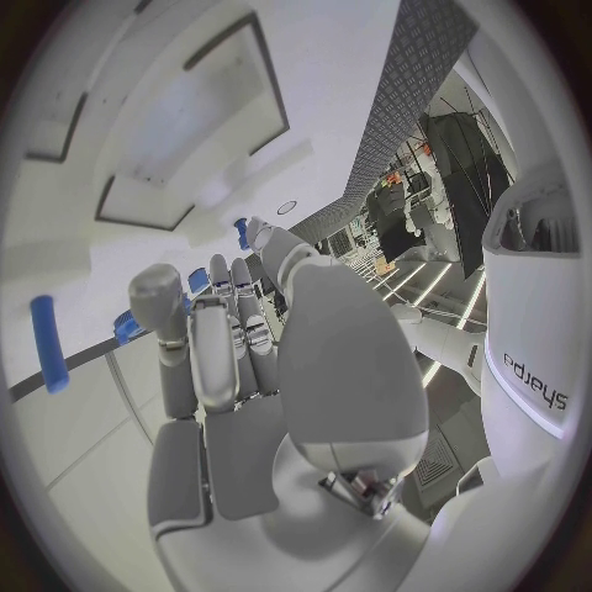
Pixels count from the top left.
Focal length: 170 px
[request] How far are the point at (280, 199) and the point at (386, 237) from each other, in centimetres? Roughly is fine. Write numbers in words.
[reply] Three hundred nine centimetres
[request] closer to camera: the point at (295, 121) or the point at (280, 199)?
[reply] The point at (295, 121)
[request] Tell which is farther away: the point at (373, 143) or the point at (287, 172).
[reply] The point at (373, 143)
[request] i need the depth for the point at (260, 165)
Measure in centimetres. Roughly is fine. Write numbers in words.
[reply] Nine centimetres
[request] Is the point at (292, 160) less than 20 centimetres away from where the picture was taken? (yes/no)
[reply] Yes
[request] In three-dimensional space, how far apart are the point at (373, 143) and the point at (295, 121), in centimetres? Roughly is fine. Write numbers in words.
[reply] Eleven centimetres
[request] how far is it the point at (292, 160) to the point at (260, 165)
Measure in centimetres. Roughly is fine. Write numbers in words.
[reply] Three centimetres
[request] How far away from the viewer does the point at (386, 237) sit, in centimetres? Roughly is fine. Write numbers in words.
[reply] Two hundred fifty-nine centimetres
